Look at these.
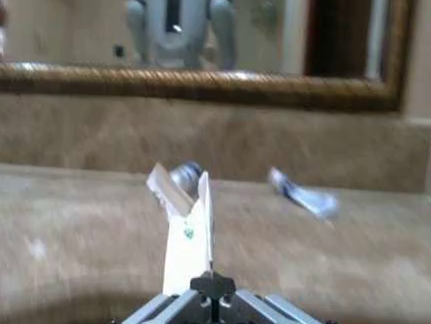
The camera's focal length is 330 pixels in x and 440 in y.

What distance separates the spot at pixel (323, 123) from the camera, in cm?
approximately 71 centimeters

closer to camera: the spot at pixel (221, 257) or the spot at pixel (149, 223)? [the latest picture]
the spot at pixel (221, 257)

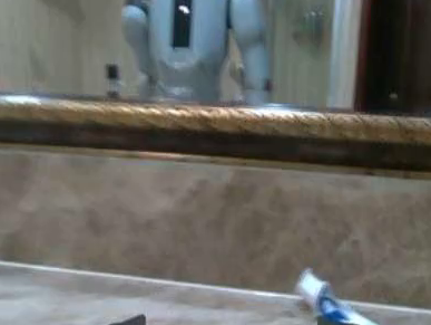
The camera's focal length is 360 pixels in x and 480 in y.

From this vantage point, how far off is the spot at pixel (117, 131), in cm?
approximately 47 centimeters

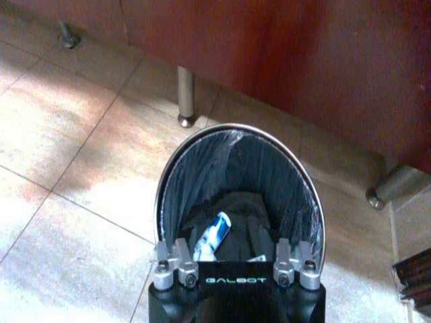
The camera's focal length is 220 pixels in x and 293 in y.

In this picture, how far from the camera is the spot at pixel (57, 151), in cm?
approximately 63 centimeters

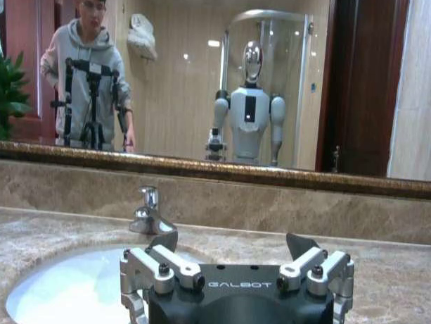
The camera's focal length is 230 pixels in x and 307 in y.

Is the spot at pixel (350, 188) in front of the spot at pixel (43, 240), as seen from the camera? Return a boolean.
false

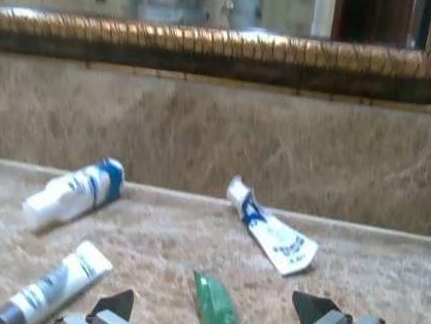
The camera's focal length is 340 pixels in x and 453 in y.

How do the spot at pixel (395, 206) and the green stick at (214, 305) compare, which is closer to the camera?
the green stick at (214, 305)

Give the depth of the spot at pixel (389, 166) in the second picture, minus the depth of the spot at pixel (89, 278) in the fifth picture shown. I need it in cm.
15 centimeters

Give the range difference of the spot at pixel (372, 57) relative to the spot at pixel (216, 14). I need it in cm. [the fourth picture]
approximately -166 centimeters

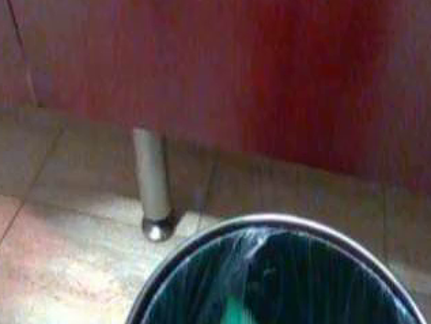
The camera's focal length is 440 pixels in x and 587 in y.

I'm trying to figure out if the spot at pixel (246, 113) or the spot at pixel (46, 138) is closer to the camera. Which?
the spot at pixel (246, 113)

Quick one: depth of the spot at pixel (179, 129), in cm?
approximately 56 centimeters

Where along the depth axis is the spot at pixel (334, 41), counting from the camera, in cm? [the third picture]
approximately 39 centimeters

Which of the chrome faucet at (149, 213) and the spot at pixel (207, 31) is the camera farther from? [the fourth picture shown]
the spot at pixel (207, 31)

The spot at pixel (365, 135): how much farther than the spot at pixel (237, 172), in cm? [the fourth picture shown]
approximately 80 centimeters

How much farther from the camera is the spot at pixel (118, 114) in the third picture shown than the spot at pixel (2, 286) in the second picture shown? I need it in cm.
26 centimeters

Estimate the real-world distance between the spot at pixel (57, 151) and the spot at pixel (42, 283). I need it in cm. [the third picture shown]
approximately 28 centimeters

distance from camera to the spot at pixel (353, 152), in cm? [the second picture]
approximately 43 centimeters

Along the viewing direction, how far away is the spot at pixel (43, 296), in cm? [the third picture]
approximately 48 centimeters

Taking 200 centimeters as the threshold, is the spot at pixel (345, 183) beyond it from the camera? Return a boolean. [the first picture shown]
false

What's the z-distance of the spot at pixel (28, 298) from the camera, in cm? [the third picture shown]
approximately 48 centimeters

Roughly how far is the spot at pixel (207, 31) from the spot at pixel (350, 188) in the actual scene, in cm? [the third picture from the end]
approximately 287 centimeters

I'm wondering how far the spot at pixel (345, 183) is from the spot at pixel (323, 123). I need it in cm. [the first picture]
approximately 11 centimeters

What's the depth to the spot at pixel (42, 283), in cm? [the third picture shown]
approximately 49 centimeters

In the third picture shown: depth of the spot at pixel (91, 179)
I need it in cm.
approximately 61 centimeters

